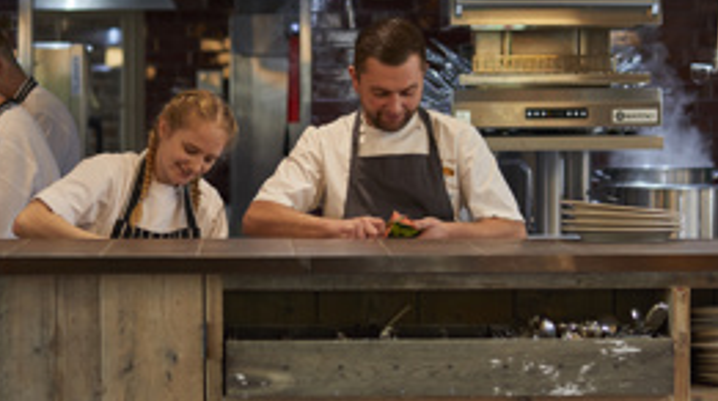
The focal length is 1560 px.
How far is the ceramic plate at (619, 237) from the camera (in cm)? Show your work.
Opposite edges: (577, 236), (675, 237)
Real span ≈ 25.3 cm
Span in pixels = √((675 - 577)² + (237 - 236)²) = 98 px
Depth = focal length × real span / span in pixels = 1560 × 25.3 / 98 = 402.7 cm
